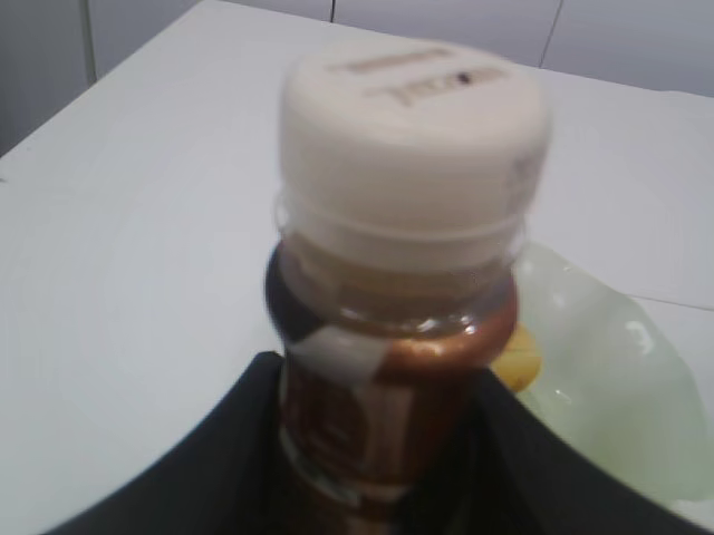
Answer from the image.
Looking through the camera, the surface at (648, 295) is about 433 mm away.
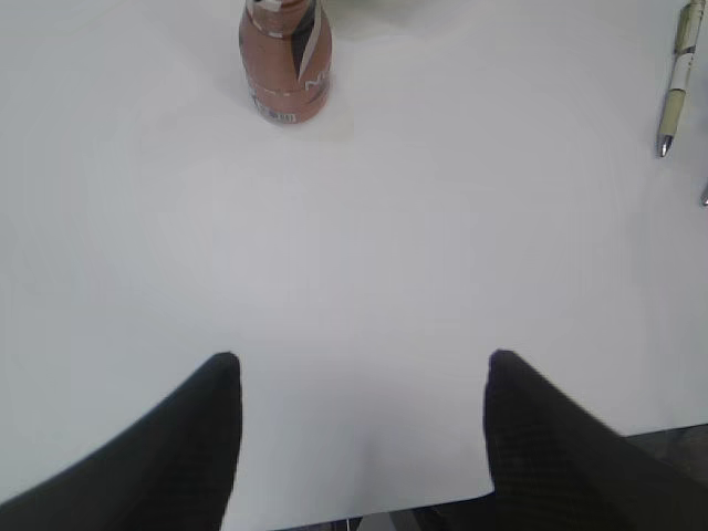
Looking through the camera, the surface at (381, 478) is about 360 mm away.
